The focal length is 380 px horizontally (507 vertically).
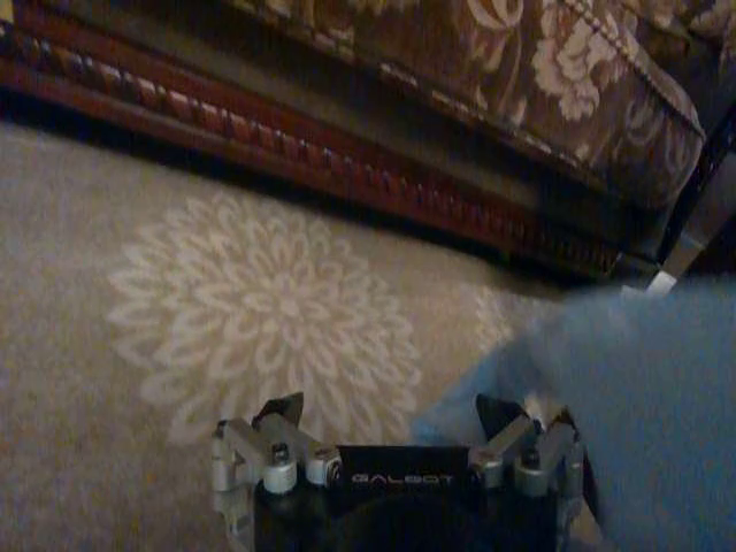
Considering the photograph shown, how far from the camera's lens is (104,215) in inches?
19.89

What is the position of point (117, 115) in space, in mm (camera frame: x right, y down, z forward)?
(-347, -167, 502)

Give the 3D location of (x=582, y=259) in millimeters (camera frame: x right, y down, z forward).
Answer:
(582, -44, 1043)

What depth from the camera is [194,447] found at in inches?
14.72

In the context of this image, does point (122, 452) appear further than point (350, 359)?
No

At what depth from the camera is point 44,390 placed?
0.345 m

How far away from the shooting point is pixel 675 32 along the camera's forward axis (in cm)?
90.2

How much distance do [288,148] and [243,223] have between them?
12.3cm

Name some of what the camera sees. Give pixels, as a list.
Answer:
- garbage bag (650, 424)

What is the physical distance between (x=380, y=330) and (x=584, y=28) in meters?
0.500

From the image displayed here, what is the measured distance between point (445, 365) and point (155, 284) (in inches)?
17.88

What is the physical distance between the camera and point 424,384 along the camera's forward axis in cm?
59.8

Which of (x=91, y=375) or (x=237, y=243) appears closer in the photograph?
(x=91, y=375)

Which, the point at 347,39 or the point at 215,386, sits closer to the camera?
the point at 215,386

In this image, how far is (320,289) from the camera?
618mm

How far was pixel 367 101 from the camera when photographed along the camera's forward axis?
24.41 inches

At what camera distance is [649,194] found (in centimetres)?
85.9

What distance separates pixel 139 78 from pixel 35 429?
343mm
